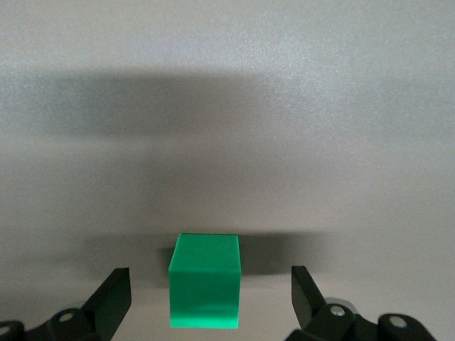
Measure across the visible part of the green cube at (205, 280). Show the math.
Real size ≈ 3.3 cm
Edges: (169, 280), (239, 280)
Apparent size = 239 − 169 = 70 px
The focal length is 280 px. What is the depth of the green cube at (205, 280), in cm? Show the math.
Depth = focal length × real size / apparent size = 280 × 3.3 / 70 = 13.2 cm
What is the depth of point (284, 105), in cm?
13.9
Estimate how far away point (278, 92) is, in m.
0.14
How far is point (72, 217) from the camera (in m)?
0.15
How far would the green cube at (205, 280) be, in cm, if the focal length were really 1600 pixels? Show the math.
Depth = focal length × real size / apparent size = 1600 × 3.3 / 70 = 75.4 cm
